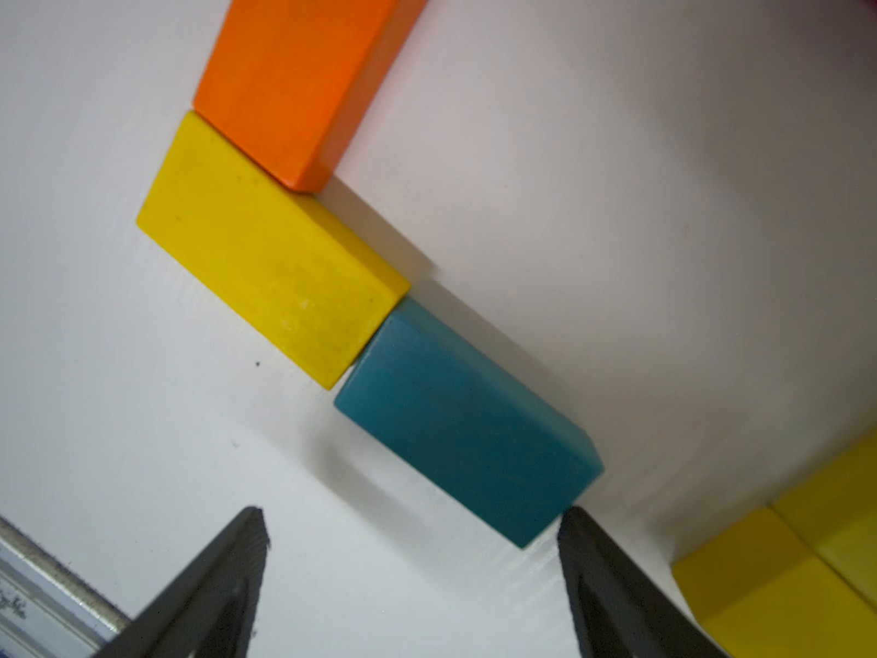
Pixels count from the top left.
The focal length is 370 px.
TCP delta to the teal block at 462,420 (cm; positive means left and down and forward): -1.3, -3.1, 0.5
